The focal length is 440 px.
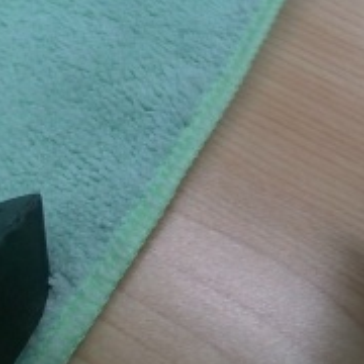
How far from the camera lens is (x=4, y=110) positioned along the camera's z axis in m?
0.10

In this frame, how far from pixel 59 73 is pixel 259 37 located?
55 millimetres

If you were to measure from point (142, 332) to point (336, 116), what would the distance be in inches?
3.12

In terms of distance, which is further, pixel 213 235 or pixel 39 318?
pixel 213 235

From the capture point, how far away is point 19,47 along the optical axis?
11.5 centimetres

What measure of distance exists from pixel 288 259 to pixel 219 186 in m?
0.03

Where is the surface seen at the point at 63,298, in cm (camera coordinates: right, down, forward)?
(-2.3, 2.3, 8.6)

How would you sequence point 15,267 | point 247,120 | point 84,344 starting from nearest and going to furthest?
point 15,267
point 84,344
point 247,120

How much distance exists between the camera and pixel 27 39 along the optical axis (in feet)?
0.38

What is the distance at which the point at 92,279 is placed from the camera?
0.09 meters

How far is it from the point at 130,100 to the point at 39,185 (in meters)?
0.03

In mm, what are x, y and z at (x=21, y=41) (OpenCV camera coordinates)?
(-42, -37, 116)

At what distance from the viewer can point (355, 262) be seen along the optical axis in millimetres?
107

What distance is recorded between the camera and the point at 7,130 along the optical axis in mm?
102

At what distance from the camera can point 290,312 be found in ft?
0.33

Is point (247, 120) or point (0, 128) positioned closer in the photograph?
point (0, 128)

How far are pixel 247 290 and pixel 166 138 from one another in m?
0.04

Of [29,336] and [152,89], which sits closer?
[29,336]

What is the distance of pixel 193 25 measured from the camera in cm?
11.9

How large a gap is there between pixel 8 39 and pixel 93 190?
5.1cm

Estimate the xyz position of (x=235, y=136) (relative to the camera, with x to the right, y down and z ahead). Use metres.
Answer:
(0.015, -0.012, 0.121)

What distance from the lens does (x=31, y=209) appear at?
81mm

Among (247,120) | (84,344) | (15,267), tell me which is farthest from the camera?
(247,120)
